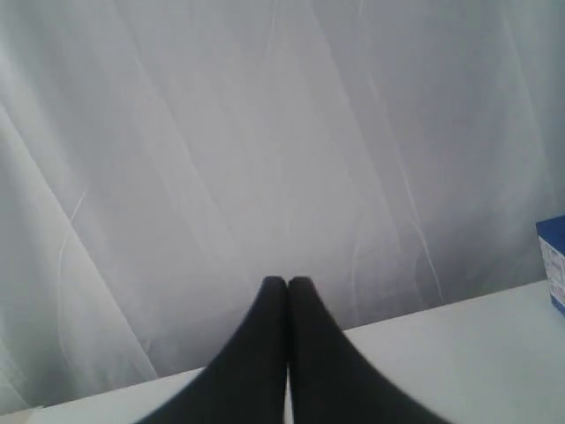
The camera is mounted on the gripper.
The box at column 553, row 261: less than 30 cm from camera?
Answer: No.
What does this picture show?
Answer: It shows a dark gripper over a white surface, with a pale sheet behind and part of a blue and white box-like object at the right edge.
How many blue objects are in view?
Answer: Just one.
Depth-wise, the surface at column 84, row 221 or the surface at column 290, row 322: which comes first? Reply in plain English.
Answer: Closer: the surface at column 290, row 322
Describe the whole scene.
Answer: A white, mostly bare surface lies in front of a greyish-white hanging sheet with creases in it. A dark gripper pokes up from the bottom edge of the picture, with a thin line down its middle. At the right edge, part of a blue and white box-like object can be seen.
